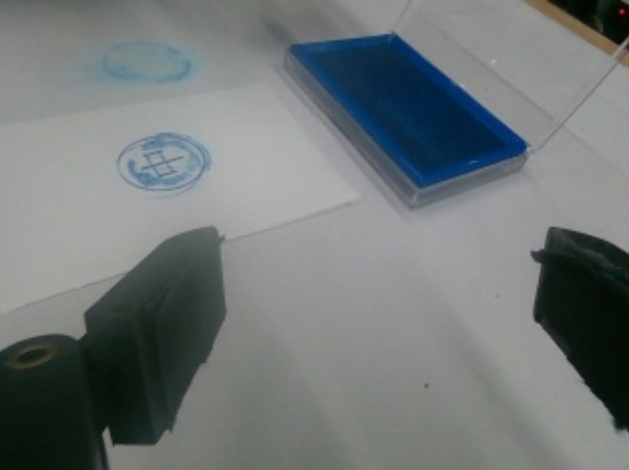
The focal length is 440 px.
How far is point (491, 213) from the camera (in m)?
0.228
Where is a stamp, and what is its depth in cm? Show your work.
Position in the image: (163, 163)
Edges: (117, 162), (210, 162)
Size in the image = 210 - 117 = 93 px
Real size: about 4.1 cm
Distance = focal length * real size / size in the image = 440 * 4.1 / 93 = 19.4 cm
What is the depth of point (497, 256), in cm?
20.8
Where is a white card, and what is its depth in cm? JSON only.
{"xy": [101, 181], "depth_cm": 19.2}
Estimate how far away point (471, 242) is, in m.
0.212
